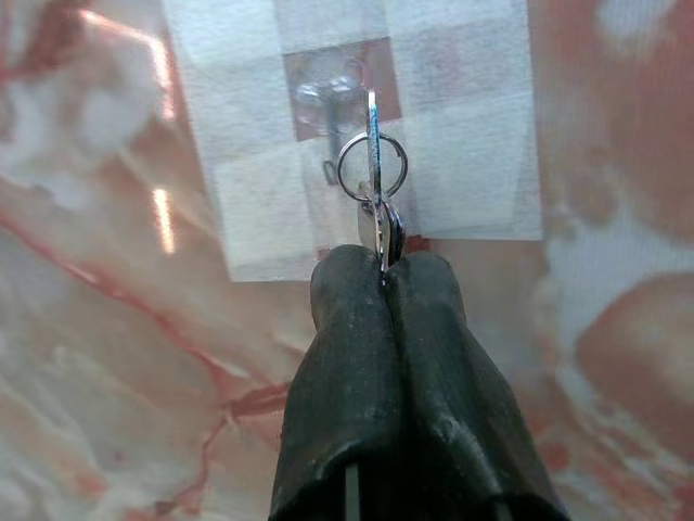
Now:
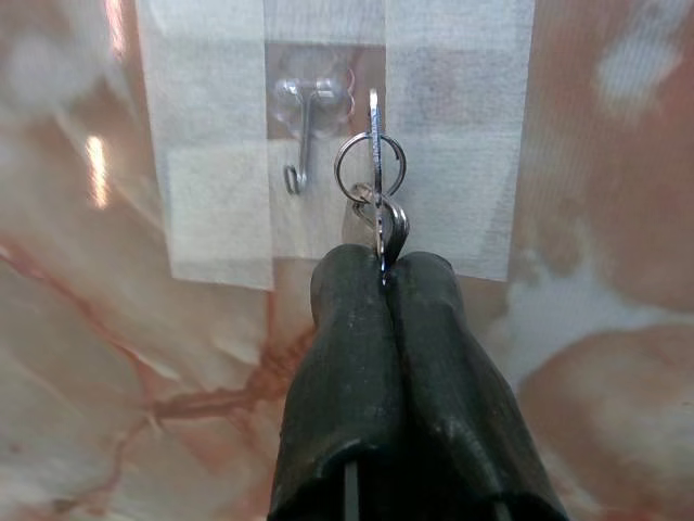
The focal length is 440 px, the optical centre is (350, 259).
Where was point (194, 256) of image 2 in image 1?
[248, 259]
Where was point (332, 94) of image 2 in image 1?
[348, 89]
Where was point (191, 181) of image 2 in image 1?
[237, 191]
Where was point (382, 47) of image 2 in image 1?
[387, 37]
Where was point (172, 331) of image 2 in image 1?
[238, 332]
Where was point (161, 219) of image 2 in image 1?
[215, 230]
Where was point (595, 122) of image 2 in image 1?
[605, 66]
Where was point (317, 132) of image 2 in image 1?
[339, 127]
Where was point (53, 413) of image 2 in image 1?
[147, 421]
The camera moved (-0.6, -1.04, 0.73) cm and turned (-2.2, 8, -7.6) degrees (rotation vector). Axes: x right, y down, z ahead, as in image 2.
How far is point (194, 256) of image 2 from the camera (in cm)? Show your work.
In image 1: (248, 259)
Lens distortion: small
With the camera's turn undone = (248, 259) rotated by (2.2, -8, 7.6) degrees = (183, 223)
Disparity in y = 223 - 256 = -33 px
Pixels from centre = 223 - 259 = -36 px
Depth = (focal length × move down - pixels from centre × move ahead) / disparity = (440 × (-1.04) - (-36) × 0.73) / (-33) = (-457.6 - (-26.28)) / (-33) = -431.32 / (-33) = 13.1 cm
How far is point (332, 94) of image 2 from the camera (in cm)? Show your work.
In image 1: (348, 89)
Lens distortion: small
With the camera's turn undone = (348, 89) rotated by (2.2, -8, 7.6) degrees = (310, 65)
Disparity in y = 65 - 94 = -29 px
Pixels from centre = 65 - 259 = -194 px
Depth = (focal length × move down - pixels from centre × move ahead) / disparity = (440 × (-1.04) - (-194) × 0.73) / (-29) = (-457.6 - (-141.62)) / (-29) = -315.98 / (-29) = 10.9 cm
